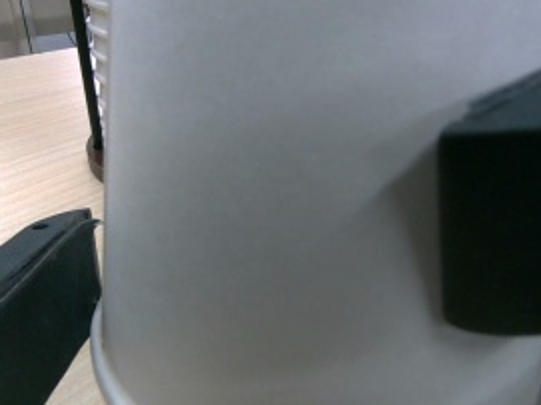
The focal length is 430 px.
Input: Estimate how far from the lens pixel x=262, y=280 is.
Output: Approx. 54 mm.
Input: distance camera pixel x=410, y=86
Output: Approx. 46 mm.
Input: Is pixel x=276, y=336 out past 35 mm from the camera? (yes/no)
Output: Yes.
